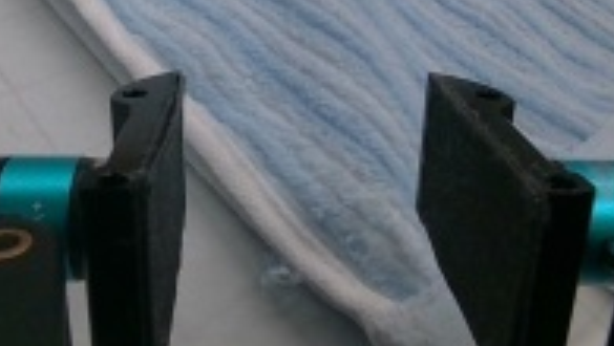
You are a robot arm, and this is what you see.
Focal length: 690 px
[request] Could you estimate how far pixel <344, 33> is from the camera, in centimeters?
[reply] 19.3
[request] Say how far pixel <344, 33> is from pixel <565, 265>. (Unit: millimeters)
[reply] 128
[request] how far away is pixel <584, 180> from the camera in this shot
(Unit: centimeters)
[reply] 7.6
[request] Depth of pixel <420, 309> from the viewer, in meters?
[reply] 0.145
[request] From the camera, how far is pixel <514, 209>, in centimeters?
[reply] 7.9
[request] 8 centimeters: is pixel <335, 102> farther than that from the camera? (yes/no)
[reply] yes
